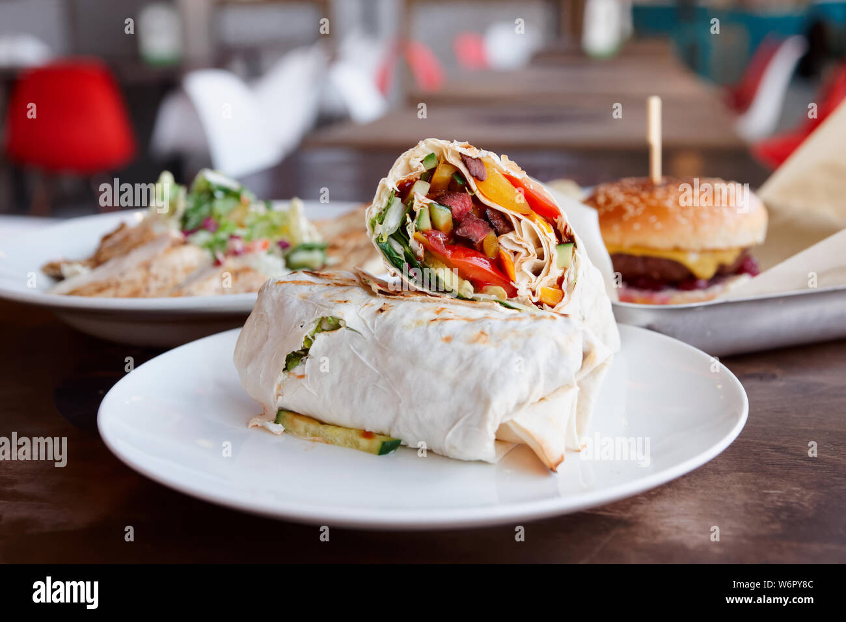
Of the pair the cucumber slice located at x=336, y=434 and the burger patty, the one farther out is the burger patty.
Taking the point at x=630, y=336 as the reference, the sesame seed bun located at x=679, y=214 is farther away by 7 inches.
From the camera's viewpoint, the closer of the melted cheese slice located at x=685, y=258 and the grilled lavash wrap located at x=422, y=365 is the grilled lavash wrap.
The point at x=513, y=392 has a depth from the camera of 19 inches.
Comparing the point at x=530, y=227 and the white round plate located at x=412, y=487, the more distant object is the point at x=530, y=227.
The distance from the camera to the point at x=114, y=345 comes out to 25 inches.
